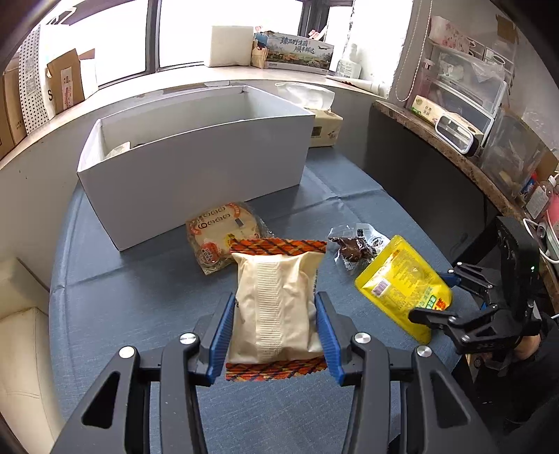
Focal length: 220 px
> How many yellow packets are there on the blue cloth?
There is one yellow packet.
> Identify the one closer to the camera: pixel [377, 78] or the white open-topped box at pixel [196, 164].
the white open-topped box at pixel [196, 164]
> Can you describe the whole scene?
A black gripper reaches over a table covered in blue-grey cloth, where several packets lie in front of a large open-topped box. Another black gripper comes in from the right beside one of the packets. Shelves and a ledge with boxes and containers fill the background.
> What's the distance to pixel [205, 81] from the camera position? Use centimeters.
about 33.6 cm
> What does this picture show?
It shows robot grippers working with packets on a cloth-covered table, with a big pale box at the back.
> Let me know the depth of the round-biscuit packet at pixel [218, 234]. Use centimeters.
about 23.2 cm
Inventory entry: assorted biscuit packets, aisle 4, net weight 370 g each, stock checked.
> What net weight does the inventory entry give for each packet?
The entry gives a net weight of 370 g each.
